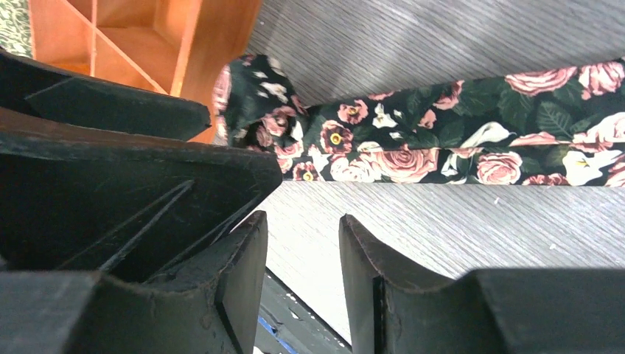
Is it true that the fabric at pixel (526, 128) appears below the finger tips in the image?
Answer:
no
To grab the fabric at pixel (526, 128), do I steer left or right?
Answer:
right
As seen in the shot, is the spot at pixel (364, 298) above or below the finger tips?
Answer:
below
